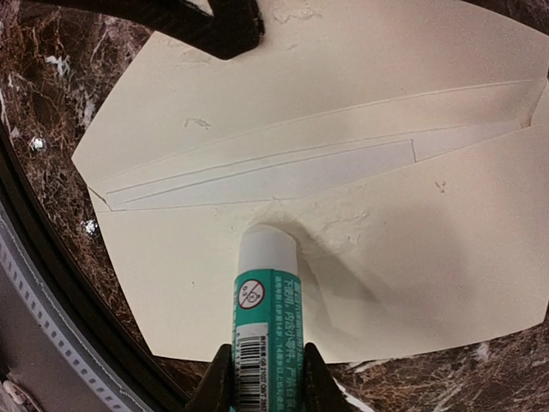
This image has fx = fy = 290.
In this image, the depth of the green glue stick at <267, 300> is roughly 8.4 centimetres.
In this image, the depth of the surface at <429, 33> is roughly 8.0 centimetres.
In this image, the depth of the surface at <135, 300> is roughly 15.2 centimetres.
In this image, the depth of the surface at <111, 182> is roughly 13.4 centimetres.
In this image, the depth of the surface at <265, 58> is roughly 9.9 centimetres.
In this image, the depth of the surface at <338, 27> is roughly 8.9 centimetres.
